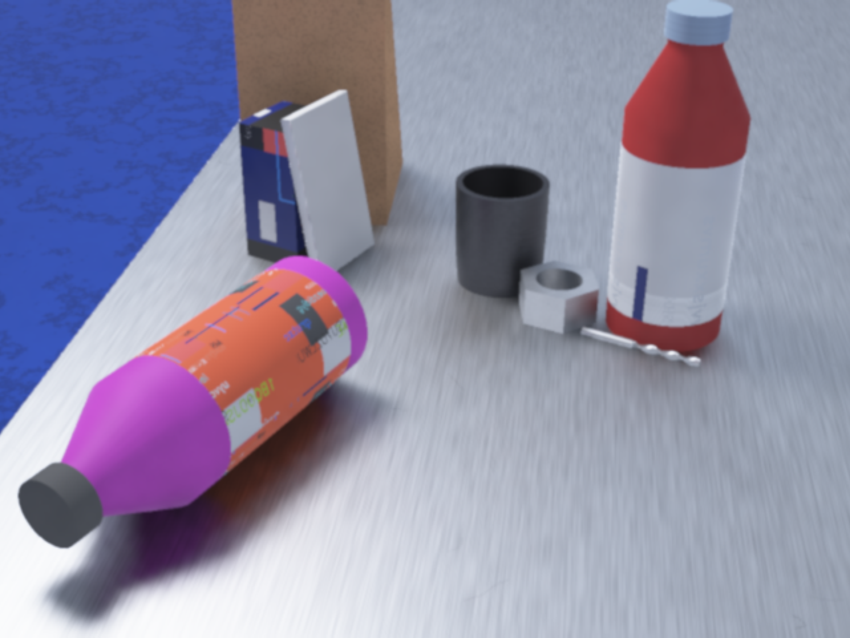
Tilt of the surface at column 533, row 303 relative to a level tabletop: 90 degrees
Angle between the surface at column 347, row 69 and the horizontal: 90 degrees
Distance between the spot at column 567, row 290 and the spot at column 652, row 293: 1.9 inches
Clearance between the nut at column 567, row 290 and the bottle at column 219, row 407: 4.0 inches
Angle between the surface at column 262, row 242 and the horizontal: 90 degrees
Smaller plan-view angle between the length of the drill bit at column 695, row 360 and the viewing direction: 60 degrees
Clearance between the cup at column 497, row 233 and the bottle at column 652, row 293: 1.6 inches
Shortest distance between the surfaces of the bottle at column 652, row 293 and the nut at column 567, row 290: 0.2 inches
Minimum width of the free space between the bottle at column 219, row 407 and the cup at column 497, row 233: 4.3 inches
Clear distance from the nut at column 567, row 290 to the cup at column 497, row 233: 0.2 inches
